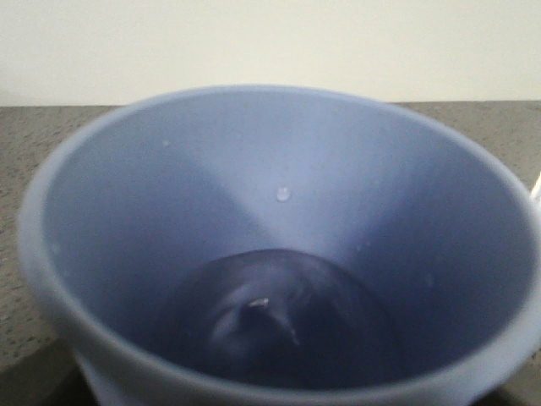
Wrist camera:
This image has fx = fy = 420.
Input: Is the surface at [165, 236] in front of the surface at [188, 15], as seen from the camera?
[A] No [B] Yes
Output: B
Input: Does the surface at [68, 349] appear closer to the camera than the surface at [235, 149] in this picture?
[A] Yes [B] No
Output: A
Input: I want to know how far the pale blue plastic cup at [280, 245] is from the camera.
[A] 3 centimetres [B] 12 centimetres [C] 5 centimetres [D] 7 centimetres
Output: B
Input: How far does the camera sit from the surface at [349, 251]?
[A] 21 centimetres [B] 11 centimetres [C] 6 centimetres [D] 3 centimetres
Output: B
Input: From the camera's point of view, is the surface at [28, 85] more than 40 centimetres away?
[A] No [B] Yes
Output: A
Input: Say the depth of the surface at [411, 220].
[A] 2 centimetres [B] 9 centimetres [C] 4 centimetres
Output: B
